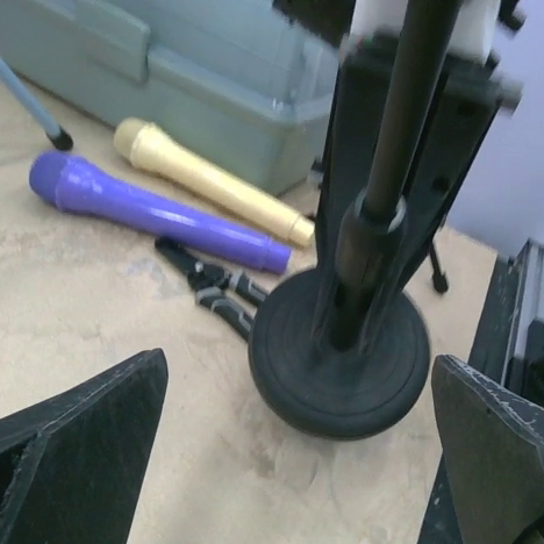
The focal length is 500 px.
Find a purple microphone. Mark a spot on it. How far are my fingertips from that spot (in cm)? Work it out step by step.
Where the fingertips would meet: pixel (297, 364), depth ≈ 14.8 cm
Purple microphone: pixel (81, 191), depth ≈ 42.6 cm
Ahead = object depth − fingertip depth = 42.6 − 14.8 = 27.8 cm
Right of the fingertips ≈ -19.8 cm
Down from the fingertips ≈ -10.1 cm
Straight-line distance = √(ahead² + right² + down²) = √(27.8² + (-19.8)² + (-10.1)²) = 35.6 cm
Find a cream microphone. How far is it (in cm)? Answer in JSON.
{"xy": [147, 145], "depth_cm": 51.2}
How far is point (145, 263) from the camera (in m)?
0.427
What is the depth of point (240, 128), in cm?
49.8
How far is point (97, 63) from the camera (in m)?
0.535
